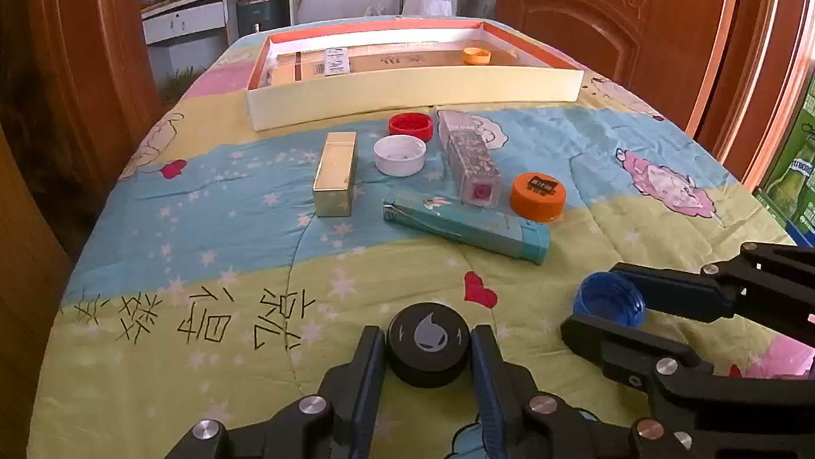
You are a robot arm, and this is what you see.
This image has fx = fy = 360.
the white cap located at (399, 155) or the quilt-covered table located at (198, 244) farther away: white cap
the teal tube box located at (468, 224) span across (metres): 0.018
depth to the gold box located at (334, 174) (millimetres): 175
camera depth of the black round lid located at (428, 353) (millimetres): 114
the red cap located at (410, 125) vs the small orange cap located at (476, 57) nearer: red cap
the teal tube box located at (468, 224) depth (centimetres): 16.2
